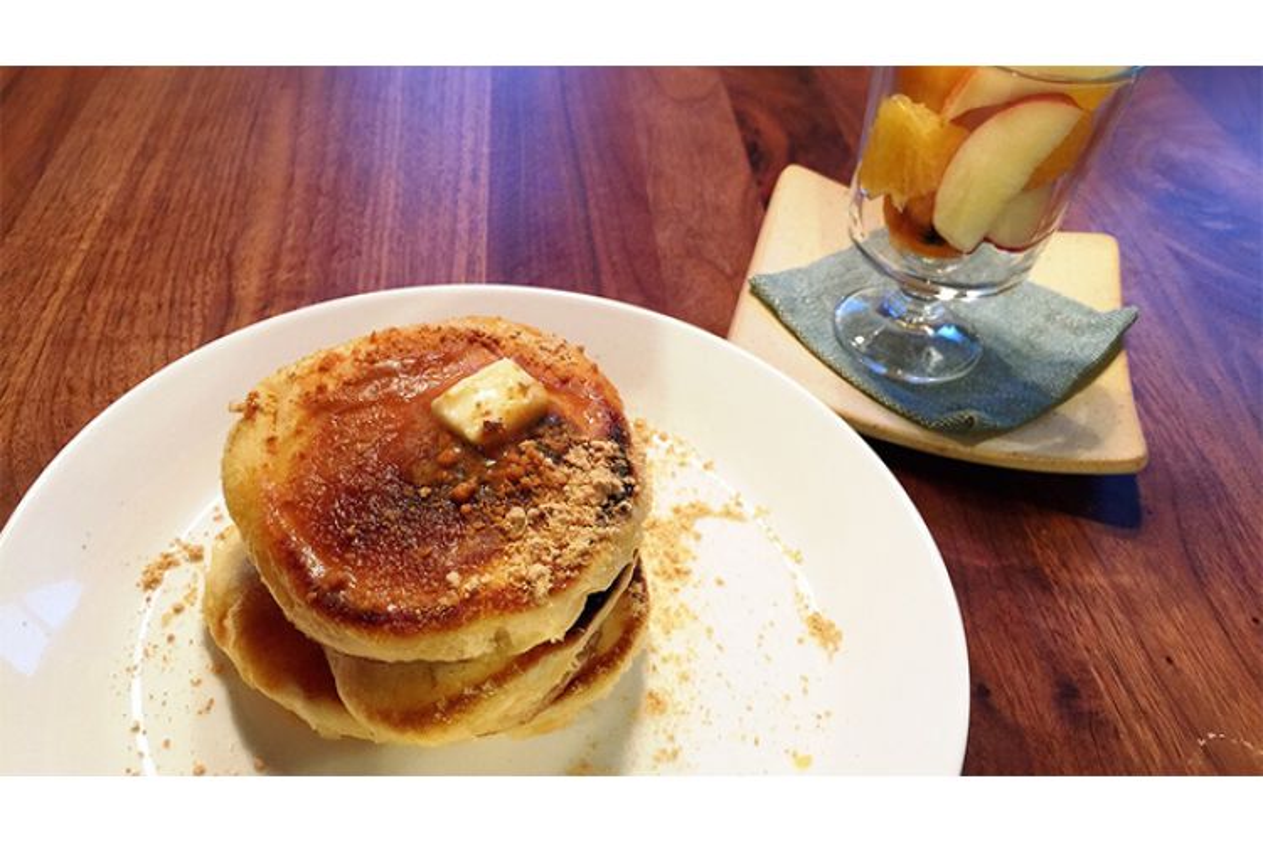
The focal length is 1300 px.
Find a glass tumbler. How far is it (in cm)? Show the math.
Location: (962, 199)
Edges: (864, 364), (1043, 68)
Size in the image = sqrt((1043 - 864)**2 + (364 - 68)**2) = 346 px
Real size ~ 10.7 cm
Distance from the camera = focal length * real size / size in the image = 1300 * 10.7 / 346 = 40.2 cm
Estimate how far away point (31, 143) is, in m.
0.497
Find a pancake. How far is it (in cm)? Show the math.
Location: (411, 682)
Edges: (216, 642), (613, 682)
Size in the image = sqrt((613 - 216)**2 + (682 - 642)**2) = 399 px
Real size ~ 9.5 cm
Distance from the camera = focal length * real size / size in the image = 1300 * 9.5 / 399 = 31.0 cm
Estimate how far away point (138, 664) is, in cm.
32.0
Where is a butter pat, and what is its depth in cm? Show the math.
Location: (492, 403)
Edges: (435, 415), (546, 389)
Size in the image = sqrt((546 - 435)**2 + (415 - 389)**2) = 114 px
Real size ~ 2.7 cm
Distance from the camera = focal length * real size / size in the image = 1300 * 2.7 / 114 = 30.8 cm
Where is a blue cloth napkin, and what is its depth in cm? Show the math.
Location: (1002, 322)
Edges: (753, 292), (1100, 369)
Size in the image = sqrt((1100 - 753)**2 + (369 - 292)**2) = 355 px
Real size ~ 11.9 cm
Distance from the camera = focal length * real size / size in the image = 1300 * 11.9 / 355 = 43.6 cm
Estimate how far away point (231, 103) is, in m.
0.534
